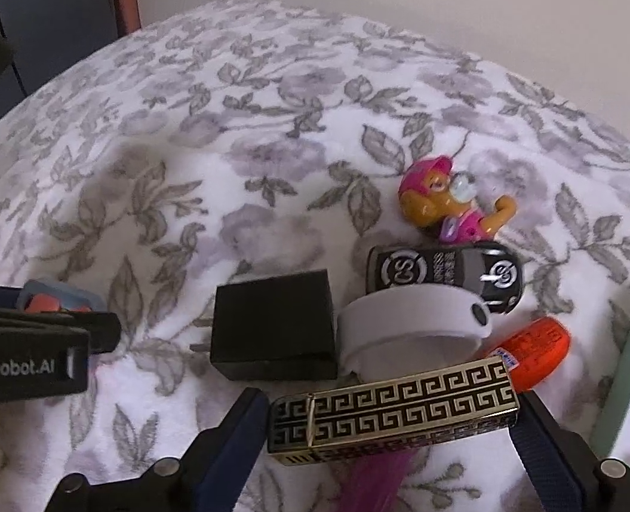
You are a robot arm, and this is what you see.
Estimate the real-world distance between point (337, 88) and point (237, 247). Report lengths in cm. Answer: 19.1
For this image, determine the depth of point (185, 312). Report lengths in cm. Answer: 18.5
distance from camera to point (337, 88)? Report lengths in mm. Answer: 313
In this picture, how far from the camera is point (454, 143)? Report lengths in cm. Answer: 25.1
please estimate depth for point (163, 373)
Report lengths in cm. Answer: 16.6
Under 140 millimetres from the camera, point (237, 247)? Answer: Nope
